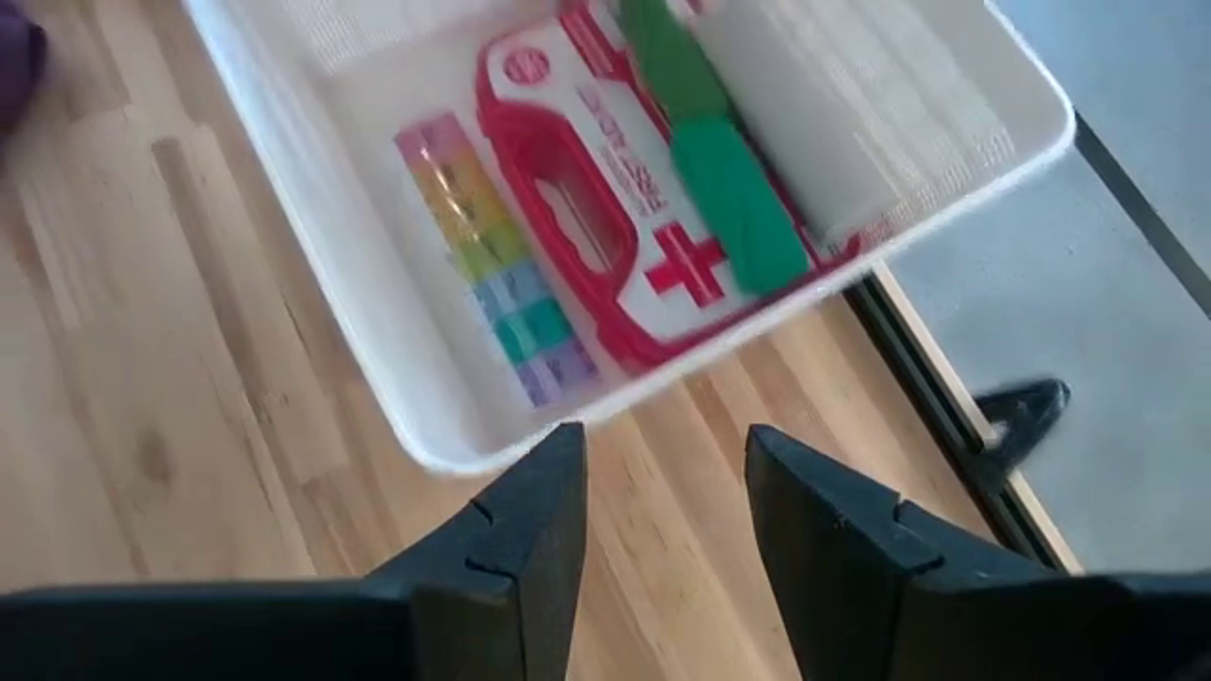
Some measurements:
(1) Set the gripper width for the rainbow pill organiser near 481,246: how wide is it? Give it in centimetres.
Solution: About 4.6 cm, judging by the image.
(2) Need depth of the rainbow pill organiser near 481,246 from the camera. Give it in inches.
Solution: The depth is 16.9 in.
